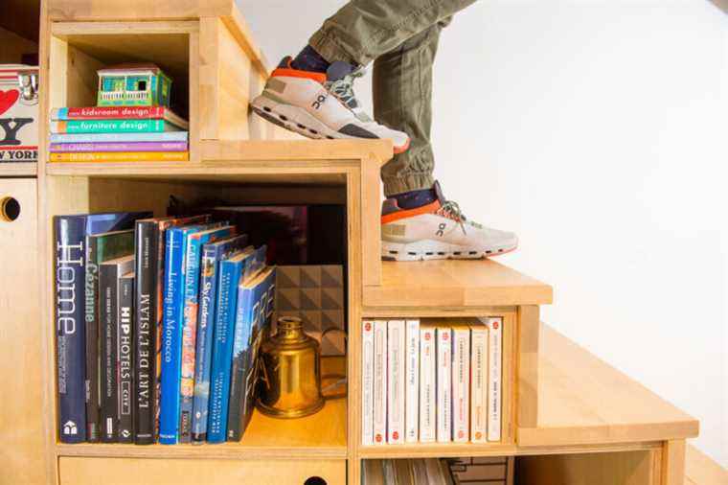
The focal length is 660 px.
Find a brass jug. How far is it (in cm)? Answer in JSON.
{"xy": [289, 372], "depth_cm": 106.3}
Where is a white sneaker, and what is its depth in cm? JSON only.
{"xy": [320, 105], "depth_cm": 103.2}
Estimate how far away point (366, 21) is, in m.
1.03
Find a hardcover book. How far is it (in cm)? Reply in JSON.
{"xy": [75, 312], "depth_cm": 94.8}
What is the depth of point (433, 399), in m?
0.95
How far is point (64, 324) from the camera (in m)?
0.95
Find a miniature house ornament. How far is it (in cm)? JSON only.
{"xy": [133, 86], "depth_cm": 97.2}
